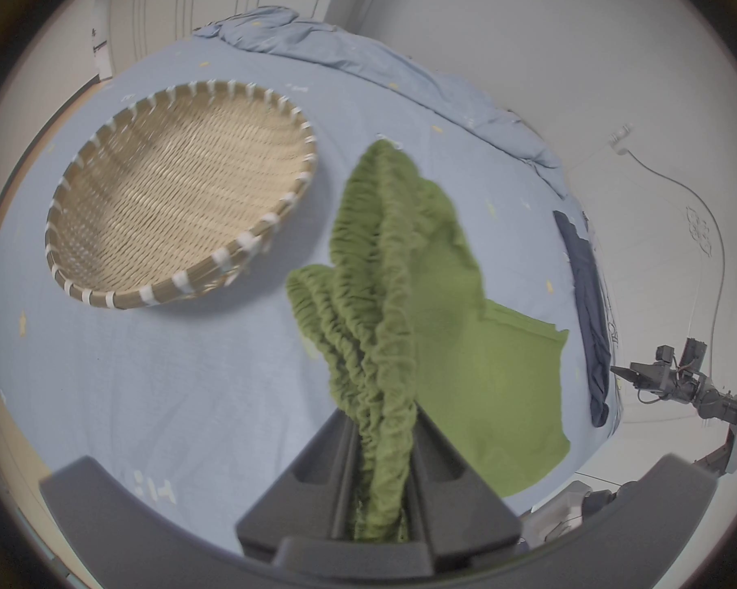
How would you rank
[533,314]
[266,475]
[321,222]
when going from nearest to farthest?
[266,475], [321,222], [533,314]

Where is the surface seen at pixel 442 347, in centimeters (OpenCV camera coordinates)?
(8.1, 5.9, 21.9)

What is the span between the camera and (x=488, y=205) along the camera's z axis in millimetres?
372

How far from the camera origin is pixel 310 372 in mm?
185

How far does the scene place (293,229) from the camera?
0.712 ft

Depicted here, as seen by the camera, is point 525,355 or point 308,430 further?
point 525,355

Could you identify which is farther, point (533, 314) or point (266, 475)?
point (533, 314)

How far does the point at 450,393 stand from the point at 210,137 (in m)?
0.414

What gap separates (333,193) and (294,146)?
0.244 ft

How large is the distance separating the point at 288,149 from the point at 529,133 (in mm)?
916

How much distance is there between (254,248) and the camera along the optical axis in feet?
0.432

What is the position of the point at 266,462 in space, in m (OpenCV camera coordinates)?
(-0.093, 0.151, 0.146)

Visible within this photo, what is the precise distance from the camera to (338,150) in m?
0.274

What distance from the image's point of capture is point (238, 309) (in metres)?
0.178

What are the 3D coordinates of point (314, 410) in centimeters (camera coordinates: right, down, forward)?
(-5.1, 10.7, 17.5)

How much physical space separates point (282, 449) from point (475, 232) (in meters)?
0.397

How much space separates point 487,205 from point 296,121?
0.373 metres

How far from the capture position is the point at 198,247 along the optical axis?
16.9cm

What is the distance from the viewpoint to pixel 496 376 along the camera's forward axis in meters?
0.242

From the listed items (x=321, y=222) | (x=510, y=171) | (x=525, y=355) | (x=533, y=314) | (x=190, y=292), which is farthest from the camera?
(x=510, y=171)

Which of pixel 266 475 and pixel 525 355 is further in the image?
pixel 525 355

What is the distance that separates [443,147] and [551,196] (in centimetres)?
59.4

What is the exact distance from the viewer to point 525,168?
577mm
